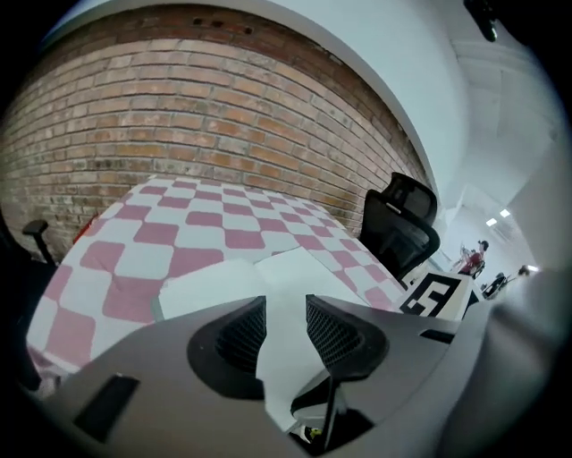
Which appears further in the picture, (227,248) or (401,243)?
(401,243)

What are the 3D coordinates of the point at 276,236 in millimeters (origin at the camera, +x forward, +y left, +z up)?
(333, 21, -16)

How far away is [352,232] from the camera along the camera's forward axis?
1065mm

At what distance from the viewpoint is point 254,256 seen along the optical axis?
250 millimetres

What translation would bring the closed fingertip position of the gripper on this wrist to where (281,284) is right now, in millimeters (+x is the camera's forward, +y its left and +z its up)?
(105, 14, -36)

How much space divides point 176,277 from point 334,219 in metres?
0.607

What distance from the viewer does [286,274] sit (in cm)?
23.7

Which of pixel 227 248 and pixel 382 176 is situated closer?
pixel 227 248

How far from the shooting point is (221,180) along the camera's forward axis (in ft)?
1.657

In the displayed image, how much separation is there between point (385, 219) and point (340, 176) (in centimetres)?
34.4

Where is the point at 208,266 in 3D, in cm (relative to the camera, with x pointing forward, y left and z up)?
(19.6, 12.2, -5.7)

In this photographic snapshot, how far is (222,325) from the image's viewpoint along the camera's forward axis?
6.0cm

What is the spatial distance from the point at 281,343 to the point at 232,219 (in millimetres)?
283

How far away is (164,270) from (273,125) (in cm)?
56.4

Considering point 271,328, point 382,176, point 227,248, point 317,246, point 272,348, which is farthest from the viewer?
point 382,176

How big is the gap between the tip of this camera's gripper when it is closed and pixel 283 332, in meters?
0.092

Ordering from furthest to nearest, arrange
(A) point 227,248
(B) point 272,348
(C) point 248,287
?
(A) point 227,248 → (C) point 248,287 → (B) point 272,348

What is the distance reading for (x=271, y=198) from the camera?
547 millimetres

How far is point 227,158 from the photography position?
1.528 ft

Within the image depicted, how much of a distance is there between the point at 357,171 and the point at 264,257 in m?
0.764

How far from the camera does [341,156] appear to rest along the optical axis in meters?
0.621

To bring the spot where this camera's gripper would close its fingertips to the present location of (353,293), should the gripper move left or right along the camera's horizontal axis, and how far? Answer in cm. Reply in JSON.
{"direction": "right", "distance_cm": 13.5}

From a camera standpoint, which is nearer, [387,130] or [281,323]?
[281,323]

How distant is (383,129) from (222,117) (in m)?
0.860

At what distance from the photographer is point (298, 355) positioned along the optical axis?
131 mm

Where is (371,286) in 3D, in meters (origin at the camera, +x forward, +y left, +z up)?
(0.289, -0.215, -0.140)

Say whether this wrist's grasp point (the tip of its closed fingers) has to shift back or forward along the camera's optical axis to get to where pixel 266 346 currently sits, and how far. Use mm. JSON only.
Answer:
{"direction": "forward", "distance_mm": 21}
